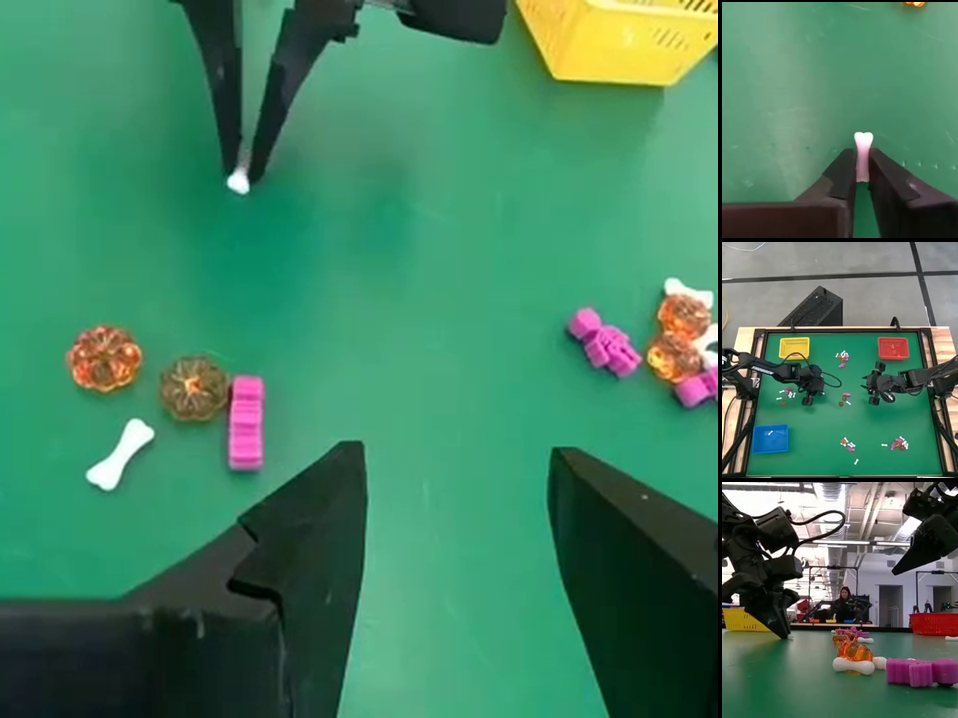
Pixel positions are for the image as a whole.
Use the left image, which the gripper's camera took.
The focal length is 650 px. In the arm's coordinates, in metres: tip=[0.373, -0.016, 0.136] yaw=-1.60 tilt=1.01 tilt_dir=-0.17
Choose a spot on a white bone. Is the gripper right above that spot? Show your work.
White bone: pixel (118, 457)
Where the gripper would land: (354, 643)
Error right in the image ~ -0.084 m
Error up in the image ~ 0.052 m
Image right, in the arm's axes = (cos(yaw), sin(yaw)) = (cos(-1.60), sin(-1.60)) = (-0.029, -1.000)
Image up, in the arm's axes = (-sin(yaw), cos(yaw)) = (1.000, -0.029)
Move = error right * image right + error up * image up = -0.084 * (-0.029, -1.000) + 0.052 * (1.000, -0.029) = (0.054, 0.082) m
New position = tip + move = (0.373, -0.016) + (0.054, 0.082) = (0.427, 0.066) m
Distance to move = sqrt(0.054**2 + 0.082**2) = 0.098 m
Lined up (within 0.02 m)? 0.098 >= 0.02, so no
